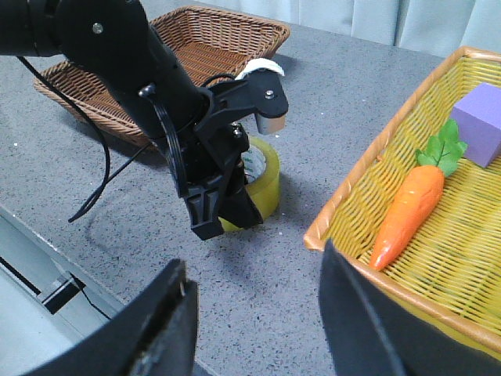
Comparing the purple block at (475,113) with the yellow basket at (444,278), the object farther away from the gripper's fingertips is the purple block.
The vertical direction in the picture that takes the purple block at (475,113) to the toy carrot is down.
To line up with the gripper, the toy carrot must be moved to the left in this image.
